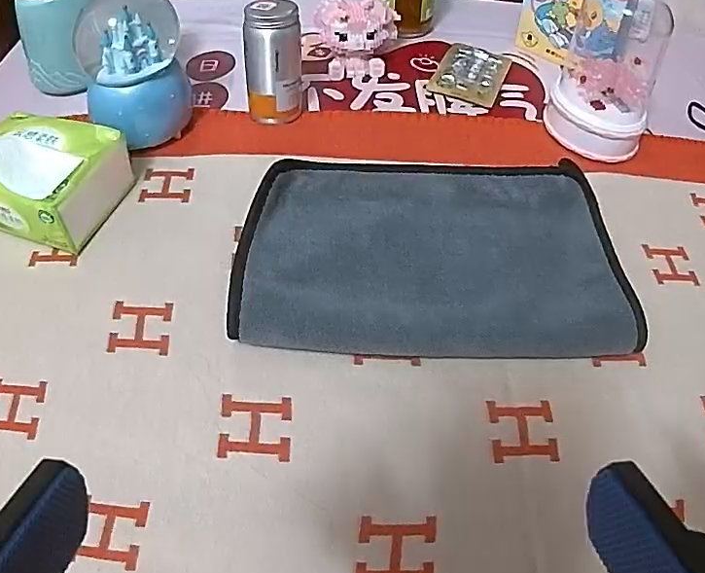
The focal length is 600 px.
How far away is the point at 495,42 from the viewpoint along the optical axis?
0.683m

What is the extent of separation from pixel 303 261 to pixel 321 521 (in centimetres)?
18.8

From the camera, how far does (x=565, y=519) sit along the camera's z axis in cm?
33.7

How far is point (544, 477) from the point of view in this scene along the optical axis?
1.164ft

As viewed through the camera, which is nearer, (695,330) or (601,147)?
(695,330)

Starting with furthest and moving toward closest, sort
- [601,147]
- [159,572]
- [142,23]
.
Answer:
[601,147] → [142,23] → [159,572]

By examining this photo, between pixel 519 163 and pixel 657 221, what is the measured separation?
0.141 metres

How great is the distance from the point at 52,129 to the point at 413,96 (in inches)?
13.92

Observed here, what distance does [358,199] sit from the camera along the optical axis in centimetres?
48.3

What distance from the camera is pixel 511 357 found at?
404mm

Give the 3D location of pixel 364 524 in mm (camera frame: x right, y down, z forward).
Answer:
(8, 140, 334)

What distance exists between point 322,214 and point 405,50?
295 mm

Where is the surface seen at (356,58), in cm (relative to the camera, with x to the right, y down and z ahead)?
(0.5, -24.1, 60.3)

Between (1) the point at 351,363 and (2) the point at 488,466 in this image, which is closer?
(2) the point at 488,466

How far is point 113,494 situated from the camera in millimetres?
335

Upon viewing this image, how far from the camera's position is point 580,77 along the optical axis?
51.0 cm

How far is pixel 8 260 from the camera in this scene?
445 mm

